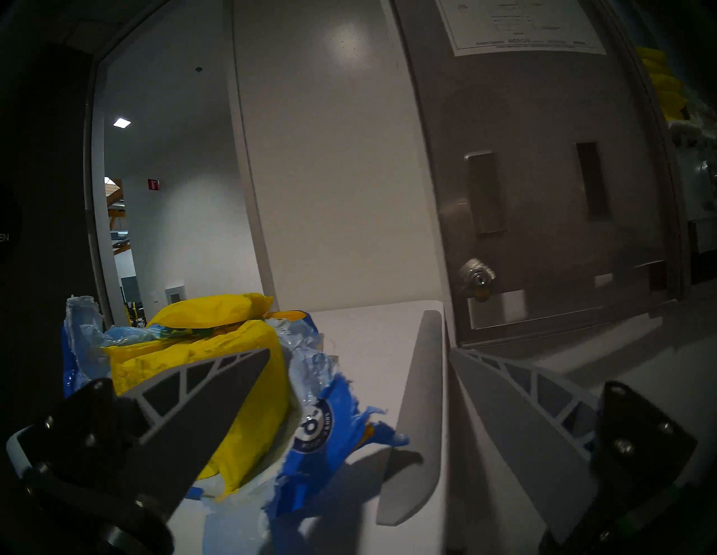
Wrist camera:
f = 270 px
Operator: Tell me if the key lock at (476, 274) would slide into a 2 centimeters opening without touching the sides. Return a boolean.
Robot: false
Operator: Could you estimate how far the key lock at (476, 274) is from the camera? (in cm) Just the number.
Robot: 28.0
